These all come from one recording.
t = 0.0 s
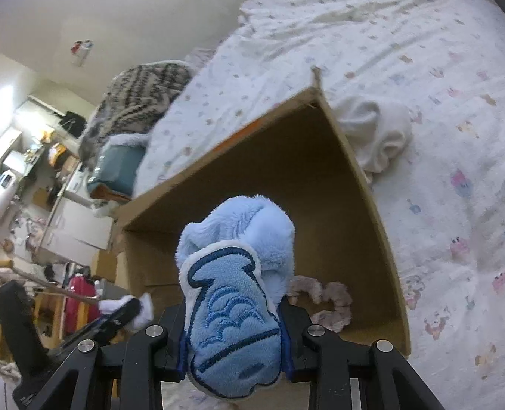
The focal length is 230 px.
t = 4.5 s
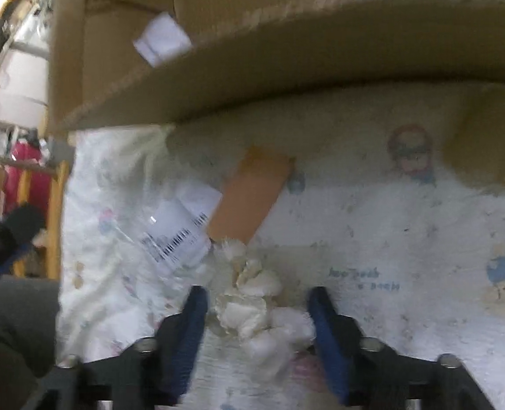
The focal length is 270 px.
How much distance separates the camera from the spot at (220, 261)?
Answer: I'd say 14.3 centimeters.
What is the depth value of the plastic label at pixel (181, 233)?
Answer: The plastic label at pixel (181, 233) sits about 14.4 centimeters away.
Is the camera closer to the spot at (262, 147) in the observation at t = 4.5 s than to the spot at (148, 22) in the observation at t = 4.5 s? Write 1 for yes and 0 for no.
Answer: 1
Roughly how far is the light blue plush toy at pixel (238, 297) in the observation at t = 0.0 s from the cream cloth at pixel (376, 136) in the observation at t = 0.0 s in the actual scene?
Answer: I get 22.0 centimeters.
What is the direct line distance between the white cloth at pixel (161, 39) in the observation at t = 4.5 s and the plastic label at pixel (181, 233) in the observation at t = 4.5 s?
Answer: They're about 12.7 centimeters apart.
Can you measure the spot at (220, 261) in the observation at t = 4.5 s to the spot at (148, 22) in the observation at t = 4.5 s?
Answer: Somewhere around 17.7 centimeters.
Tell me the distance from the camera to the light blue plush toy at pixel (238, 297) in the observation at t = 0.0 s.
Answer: Looks like 8.0 centimeters.
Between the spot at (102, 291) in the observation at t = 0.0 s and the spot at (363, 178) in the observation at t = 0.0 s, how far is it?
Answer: I'd say 177.8 centimeters.
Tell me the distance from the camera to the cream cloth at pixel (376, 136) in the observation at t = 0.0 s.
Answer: Looks like 21.2 centimeters.
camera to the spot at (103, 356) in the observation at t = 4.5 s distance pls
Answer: Depth: 18.2 centimeters.
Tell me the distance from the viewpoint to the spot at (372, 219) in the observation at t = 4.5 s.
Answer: 10.8 centimeters, roughly.
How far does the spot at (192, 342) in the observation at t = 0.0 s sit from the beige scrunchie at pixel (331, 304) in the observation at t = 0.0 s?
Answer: About 17.6 centimeters, straight-line.
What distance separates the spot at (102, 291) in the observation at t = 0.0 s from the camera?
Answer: Maybe 132.2 centimeters.
